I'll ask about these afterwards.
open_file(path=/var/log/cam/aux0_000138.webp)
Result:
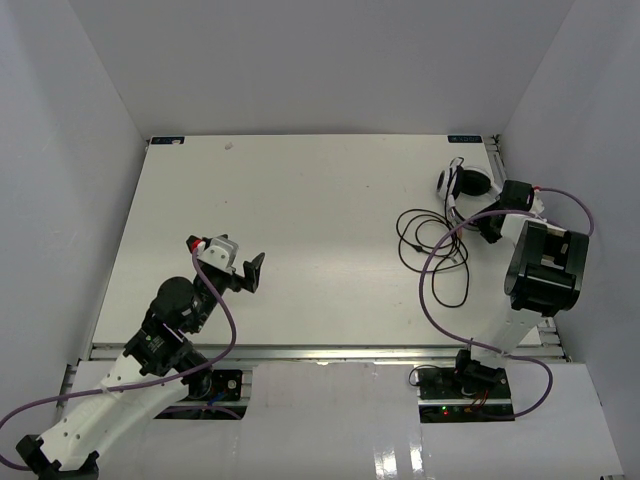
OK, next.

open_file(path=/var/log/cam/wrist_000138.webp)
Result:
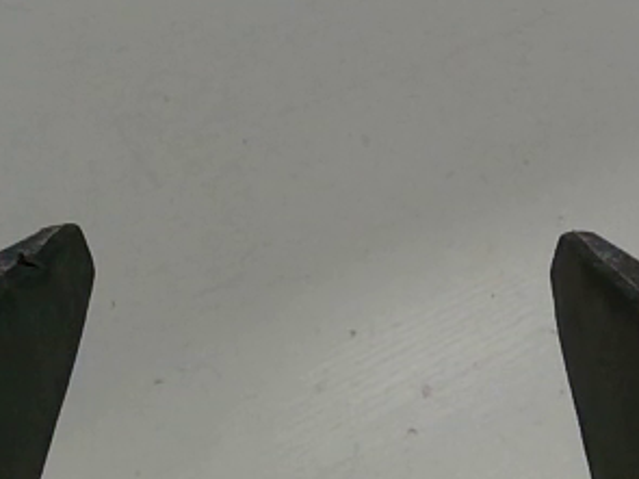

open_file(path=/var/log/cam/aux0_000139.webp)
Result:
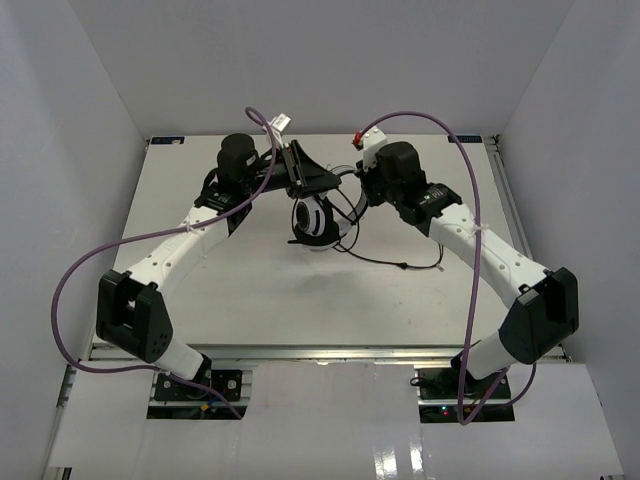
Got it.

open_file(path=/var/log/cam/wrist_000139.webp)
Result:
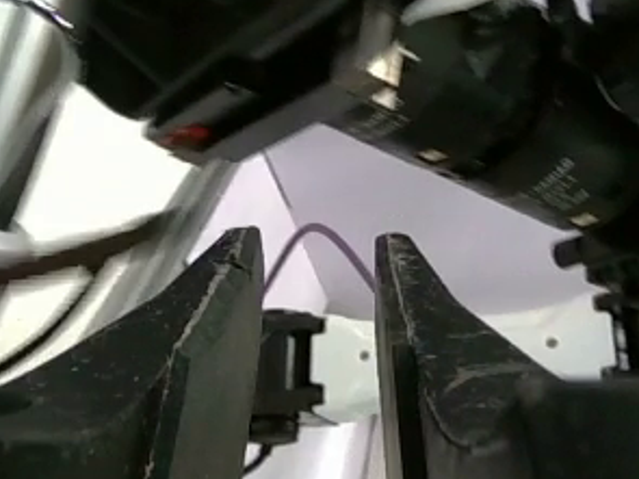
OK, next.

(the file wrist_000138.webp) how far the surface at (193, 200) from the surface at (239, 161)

They're about 3.4 cm apart.

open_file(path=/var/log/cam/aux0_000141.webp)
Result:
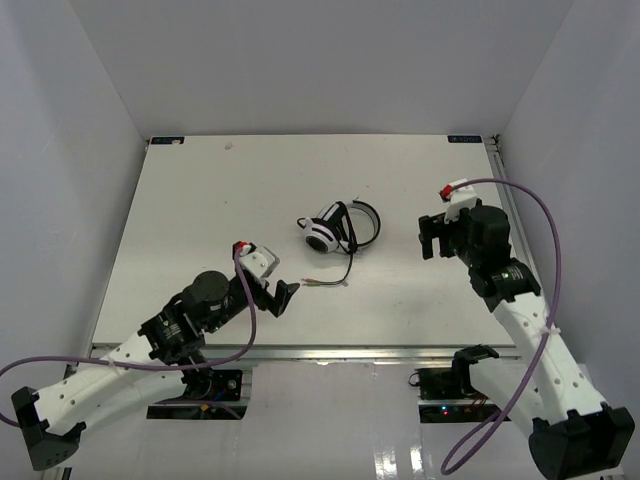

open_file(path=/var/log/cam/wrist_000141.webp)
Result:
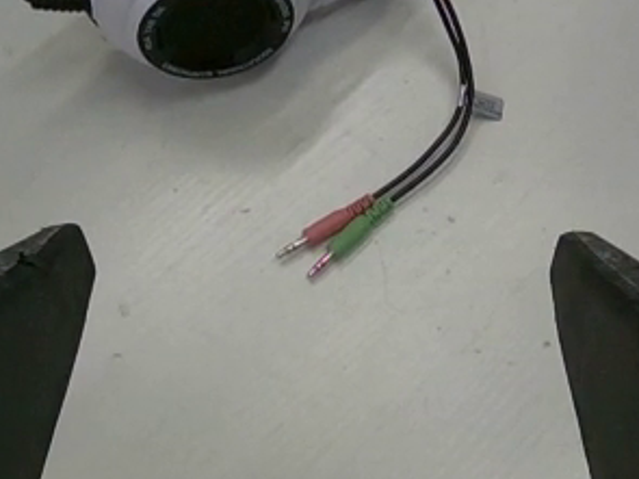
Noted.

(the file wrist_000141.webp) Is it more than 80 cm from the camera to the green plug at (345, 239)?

No

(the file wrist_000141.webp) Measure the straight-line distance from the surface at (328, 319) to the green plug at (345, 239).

Best guess: 3.5 cm.

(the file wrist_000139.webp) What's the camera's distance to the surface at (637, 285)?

The depth is 27.6 cm.

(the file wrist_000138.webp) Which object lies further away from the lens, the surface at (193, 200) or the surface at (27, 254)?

The farther one is the surface at (193, 200).

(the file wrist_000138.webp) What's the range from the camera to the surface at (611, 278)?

Looks like 11.8 cm.

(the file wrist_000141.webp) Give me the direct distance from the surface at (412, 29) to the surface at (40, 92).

approx 18.2 cm

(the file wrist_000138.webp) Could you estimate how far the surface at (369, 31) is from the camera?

Depth: 52.1 cm.

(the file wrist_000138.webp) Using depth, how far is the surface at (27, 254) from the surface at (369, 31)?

Around 42.0 cm.

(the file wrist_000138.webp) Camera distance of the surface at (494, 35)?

It's 50.3 cm away.

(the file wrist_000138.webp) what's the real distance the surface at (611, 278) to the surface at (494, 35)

Just about 41.2 cm.

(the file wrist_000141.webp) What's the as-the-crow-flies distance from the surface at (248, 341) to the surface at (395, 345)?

roughly 6.0 cm

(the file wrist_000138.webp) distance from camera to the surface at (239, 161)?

I'd say 47.9 cm.

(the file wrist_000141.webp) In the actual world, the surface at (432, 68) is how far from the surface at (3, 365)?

My estimate is 30.8 cm.

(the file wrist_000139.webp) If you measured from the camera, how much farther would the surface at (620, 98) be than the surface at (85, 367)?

It's 12.7 cm deeper.

